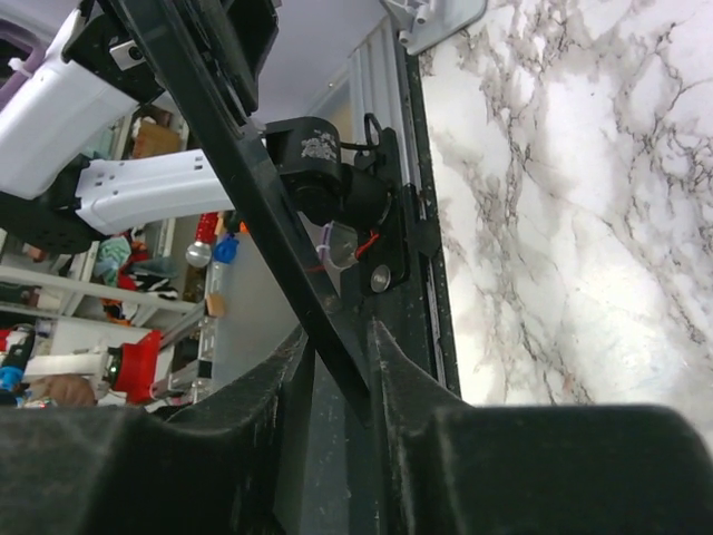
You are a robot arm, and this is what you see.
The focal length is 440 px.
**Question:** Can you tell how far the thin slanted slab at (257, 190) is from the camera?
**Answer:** 101 millimetres

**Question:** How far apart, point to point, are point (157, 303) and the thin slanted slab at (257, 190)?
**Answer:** 1684 millimetres

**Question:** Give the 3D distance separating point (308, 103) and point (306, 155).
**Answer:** 376 millimetres

